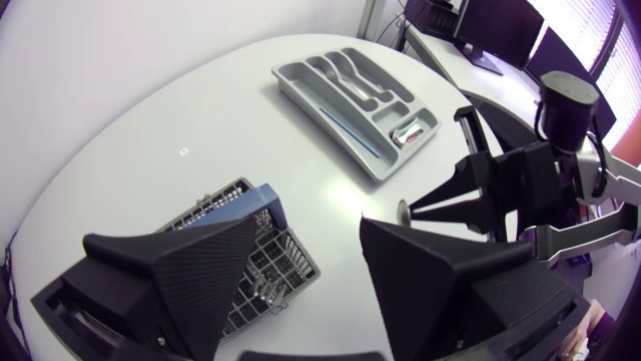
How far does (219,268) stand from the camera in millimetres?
74

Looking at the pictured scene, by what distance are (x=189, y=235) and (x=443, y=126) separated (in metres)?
0.651

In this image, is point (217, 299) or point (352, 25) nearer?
point (217, 299)

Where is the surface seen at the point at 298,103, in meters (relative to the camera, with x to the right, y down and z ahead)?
(-0.028, -0.135, 0.501)

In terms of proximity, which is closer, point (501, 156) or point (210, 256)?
point (210, 256)

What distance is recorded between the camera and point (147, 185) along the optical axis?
36.4cm

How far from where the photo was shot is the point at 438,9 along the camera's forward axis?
2.764 ft

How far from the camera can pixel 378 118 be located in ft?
1.632

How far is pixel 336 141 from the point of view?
473 mm

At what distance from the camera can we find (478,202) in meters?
0.150

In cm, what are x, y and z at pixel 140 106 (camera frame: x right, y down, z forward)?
(-46.0, -15.3, 47.3)

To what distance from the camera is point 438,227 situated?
0.388 meters

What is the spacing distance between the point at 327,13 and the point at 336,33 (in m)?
0.170

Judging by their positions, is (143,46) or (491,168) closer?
(491,168)

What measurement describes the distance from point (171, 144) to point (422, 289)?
0.503 meters

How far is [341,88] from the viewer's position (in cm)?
56.1

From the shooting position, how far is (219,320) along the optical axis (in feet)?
0.226

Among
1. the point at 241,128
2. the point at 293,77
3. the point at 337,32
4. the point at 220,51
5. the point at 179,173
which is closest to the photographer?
the point at 179,173

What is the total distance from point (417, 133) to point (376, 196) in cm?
21.6

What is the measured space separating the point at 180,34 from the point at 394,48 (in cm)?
126.2

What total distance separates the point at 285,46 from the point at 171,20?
37.9 centimetres

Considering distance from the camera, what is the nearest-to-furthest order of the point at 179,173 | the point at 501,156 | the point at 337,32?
the point at 501,156, the point at 179,173, the point at 337,32

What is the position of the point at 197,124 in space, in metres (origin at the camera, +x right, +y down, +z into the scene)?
(-0.254, -0.087, 0.459)
